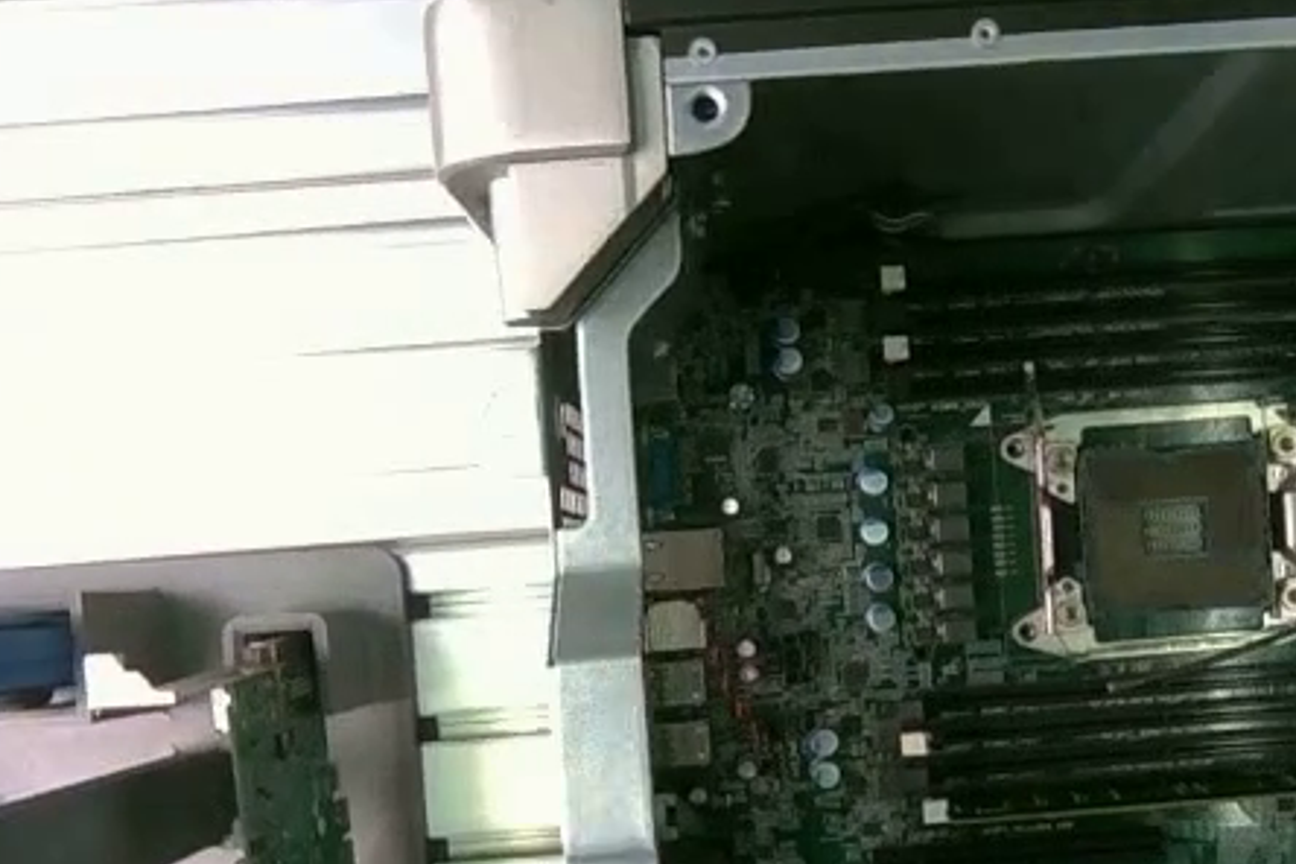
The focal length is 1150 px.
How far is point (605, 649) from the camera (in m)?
0.204
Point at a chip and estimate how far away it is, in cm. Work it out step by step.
Pixel: (1174, 518)
Opposite edges: (1084, 530), (1268, 523)
Apparent span = √((1268 − 1084)² + (530 − 523)²) = 184 px
Physical span ≈ 5.7 cm
Distance = focal length × physical span / apparent span = 1150 × 5.7 / 184 = 35.6 cm
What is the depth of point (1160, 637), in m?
0.353
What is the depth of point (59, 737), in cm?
36.3
